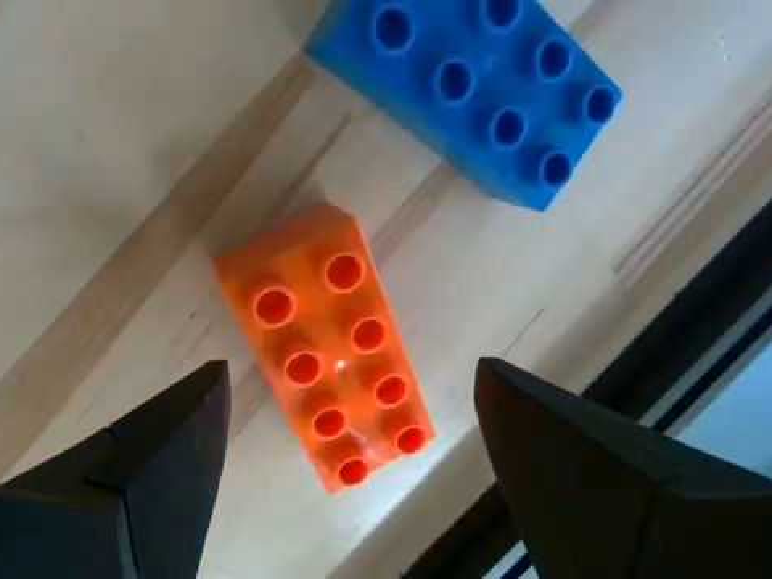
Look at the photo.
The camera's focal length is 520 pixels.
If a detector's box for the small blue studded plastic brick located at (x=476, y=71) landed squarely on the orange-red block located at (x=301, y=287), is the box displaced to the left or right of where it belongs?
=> left
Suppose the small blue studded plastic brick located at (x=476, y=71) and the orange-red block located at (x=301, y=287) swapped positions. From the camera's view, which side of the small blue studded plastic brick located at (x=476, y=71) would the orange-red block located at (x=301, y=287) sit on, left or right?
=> right
